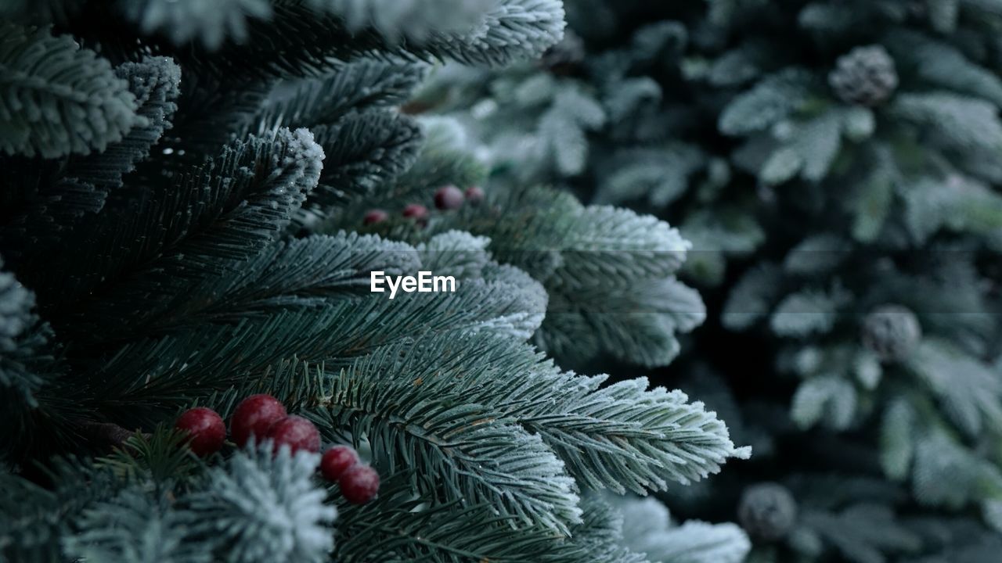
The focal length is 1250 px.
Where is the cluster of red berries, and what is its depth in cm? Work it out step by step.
Location: (281, 434)
Edges: (189, 410), (376, 476)
Span in pixels = √((376 - 189)² + (476 - 410)²) = 198 px
Physical span ≈ 6.9 cm
Distance = focal length × physical span / span in pixels = 1250 × 6.9 / 198 = 43.6 cm
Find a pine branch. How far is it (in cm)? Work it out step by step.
Location: (190, 224)
Edges: (40, 292), (321, 153)
Span in pixels = √((321 - 40)² + (292 - 153)²) = 313 px
Physical span ≈ 11.9 cm
Distance = focal length × physical span / span in pixels = 1250 × 11.9 / 313 = 47.5 cm
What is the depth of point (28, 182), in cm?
47.9
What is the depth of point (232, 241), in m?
0.476
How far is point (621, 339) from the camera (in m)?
0.666
